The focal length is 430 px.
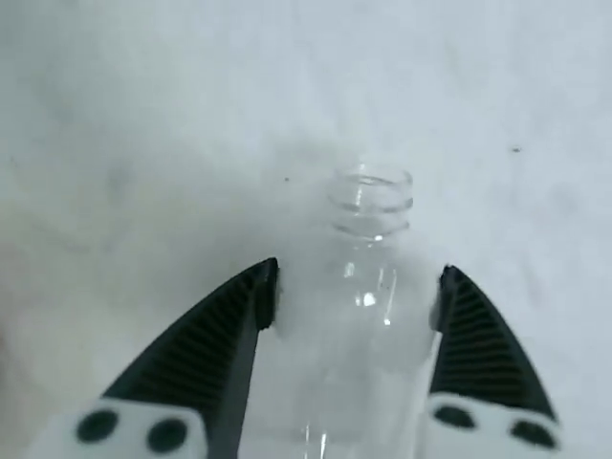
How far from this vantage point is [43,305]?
0.512ft

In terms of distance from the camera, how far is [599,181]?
12.3 cm

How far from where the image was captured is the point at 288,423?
0.554 feet

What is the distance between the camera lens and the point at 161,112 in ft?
0.415

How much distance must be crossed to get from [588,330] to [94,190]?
165 mm

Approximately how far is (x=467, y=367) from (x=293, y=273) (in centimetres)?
6.5

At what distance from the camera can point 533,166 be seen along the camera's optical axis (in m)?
0.123

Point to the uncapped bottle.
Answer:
[370,206]

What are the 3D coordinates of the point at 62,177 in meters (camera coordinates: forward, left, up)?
(0.136, 0.074, 0.014)

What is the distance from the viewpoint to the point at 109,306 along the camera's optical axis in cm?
15.4

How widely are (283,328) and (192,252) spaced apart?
0.041m

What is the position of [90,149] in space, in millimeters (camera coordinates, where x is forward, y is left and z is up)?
(132, 64, 22)

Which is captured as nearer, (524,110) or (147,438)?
(147,438)

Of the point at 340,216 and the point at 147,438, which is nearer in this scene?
the point at 147,438

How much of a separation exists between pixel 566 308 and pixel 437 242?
4.8cm

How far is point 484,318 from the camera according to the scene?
4.15 inches

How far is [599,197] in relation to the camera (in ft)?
0.410

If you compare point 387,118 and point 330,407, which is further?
point 330,407
